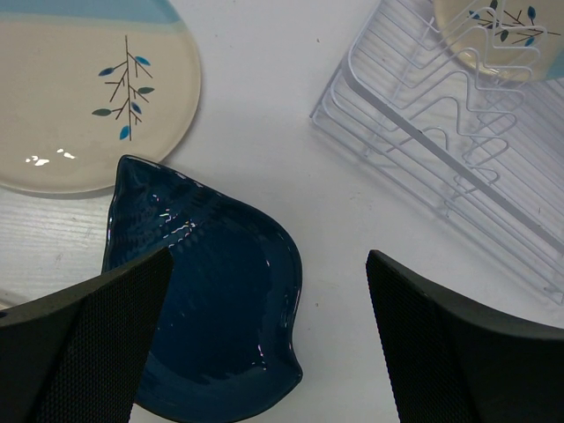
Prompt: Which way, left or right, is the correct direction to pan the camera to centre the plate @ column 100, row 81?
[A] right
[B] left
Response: [B]

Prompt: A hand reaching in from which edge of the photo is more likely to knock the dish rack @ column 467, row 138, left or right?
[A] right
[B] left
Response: [A]

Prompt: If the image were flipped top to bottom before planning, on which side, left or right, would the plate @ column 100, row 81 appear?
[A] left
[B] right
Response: [A]

